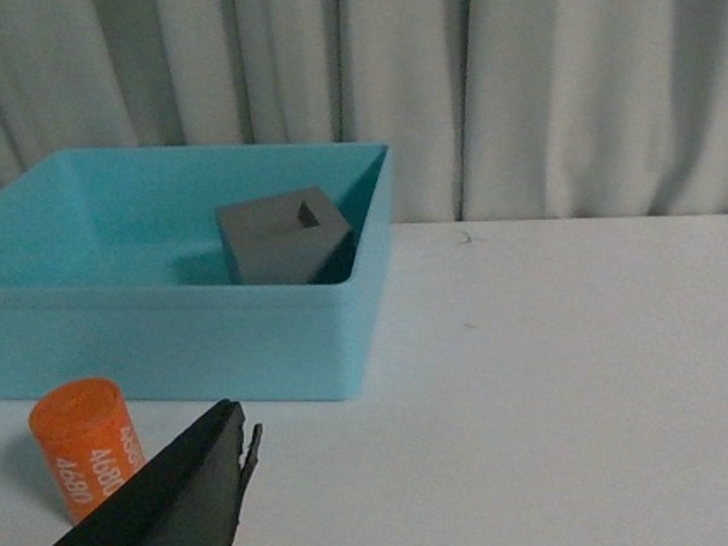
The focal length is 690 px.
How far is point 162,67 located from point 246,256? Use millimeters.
247 millimeters.
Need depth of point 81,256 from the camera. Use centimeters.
68.5 centimeters.
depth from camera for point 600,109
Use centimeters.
63.0 centimeters.
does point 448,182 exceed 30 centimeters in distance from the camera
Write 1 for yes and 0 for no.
1
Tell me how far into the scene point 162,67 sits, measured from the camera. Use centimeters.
64.8 centimeters.
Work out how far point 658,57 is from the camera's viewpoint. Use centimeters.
59.5 centimeters.
